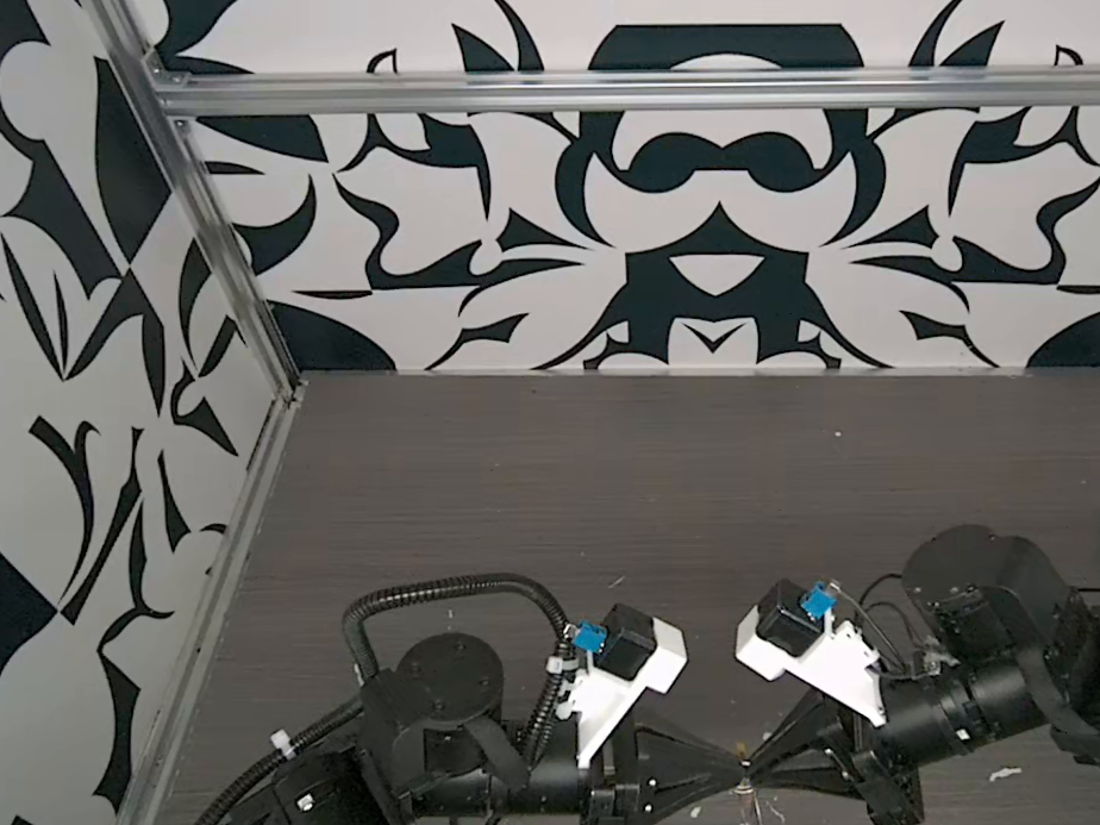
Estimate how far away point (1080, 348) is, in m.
1.246
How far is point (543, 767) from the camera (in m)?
0.528
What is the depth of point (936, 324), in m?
1.220
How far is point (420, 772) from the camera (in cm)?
48.7
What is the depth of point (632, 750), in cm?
53.1
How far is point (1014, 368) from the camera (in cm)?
127.6
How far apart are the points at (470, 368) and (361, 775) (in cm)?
79.9
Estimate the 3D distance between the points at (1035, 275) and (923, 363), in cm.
18.7
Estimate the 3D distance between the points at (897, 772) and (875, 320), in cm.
80.3
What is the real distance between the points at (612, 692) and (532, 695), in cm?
4.5
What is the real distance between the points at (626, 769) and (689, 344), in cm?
79.5
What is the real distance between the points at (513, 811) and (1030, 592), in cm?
31.5
